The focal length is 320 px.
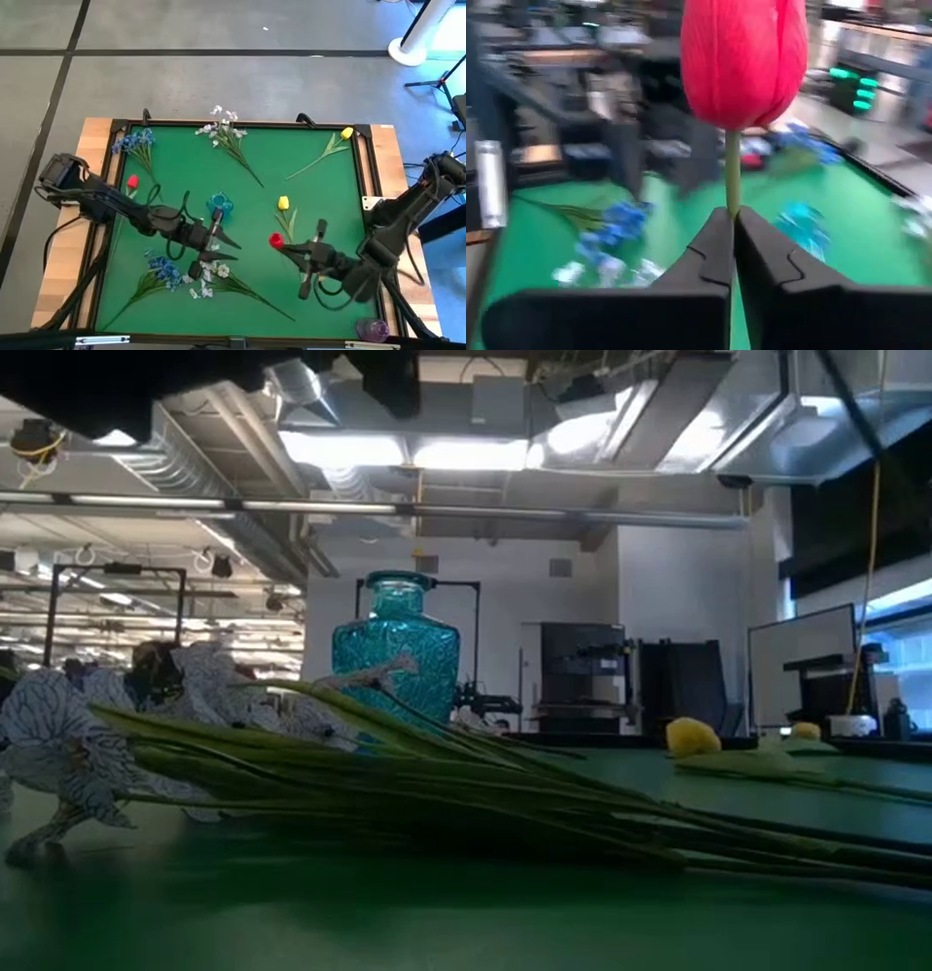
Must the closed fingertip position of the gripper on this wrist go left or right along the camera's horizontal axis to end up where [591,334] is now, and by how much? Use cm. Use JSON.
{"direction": "left", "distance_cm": 2.2}

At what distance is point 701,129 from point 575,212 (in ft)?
1.312

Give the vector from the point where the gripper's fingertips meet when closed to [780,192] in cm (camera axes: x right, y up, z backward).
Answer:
(15.8, -1.8, -54.0)

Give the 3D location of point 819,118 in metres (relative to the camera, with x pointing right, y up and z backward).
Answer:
(1.437, 0.664, -3.714)

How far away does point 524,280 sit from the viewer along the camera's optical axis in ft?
1.441

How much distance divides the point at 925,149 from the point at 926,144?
13.1cm

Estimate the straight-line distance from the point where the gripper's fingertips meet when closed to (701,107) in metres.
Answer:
0.043

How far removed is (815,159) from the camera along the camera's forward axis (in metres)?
0.737

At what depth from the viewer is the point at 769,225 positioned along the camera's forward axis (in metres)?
0.091

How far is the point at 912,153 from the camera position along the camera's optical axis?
298.0 cm

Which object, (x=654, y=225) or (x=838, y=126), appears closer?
(x=654, y=225)

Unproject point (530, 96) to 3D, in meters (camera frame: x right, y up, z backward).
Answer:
(-0.290, 0.135, -0.536)

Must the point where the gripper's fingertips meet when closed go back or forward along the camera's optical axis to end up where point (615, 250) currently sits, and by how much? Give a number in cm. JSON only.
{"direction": "forward", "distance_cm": 38.5}

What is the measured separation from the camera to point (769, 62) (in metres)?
0.087

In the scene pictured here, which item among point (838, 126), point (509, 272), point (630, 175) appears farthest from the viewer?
point (838, 126)

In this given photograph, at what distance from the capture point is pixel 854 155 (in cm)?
76.8

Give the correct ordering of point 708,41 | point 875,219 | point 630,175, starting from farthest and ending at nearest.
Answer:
point 875,219 → point 630,175 → point 708,41

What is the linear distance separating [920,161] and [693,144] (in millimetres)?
3283

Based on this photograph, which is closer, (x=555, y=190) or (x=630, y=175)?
(x=630, y=175)

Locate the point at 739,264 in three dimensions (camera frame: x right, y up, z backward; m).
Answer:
(0.012, -0.025, -0.089)

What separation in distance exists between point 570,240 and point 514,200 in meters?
0.184

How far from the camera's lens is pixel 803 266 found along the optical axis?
0.218 feet

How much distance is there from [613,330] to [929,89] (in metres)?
4.153

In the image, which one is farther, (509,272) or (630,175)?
(509,272)

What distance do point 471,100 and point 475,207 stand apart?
0.200 m

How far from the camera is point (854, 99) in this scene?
3739 mm

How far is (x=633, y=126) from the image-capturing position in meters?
0.257
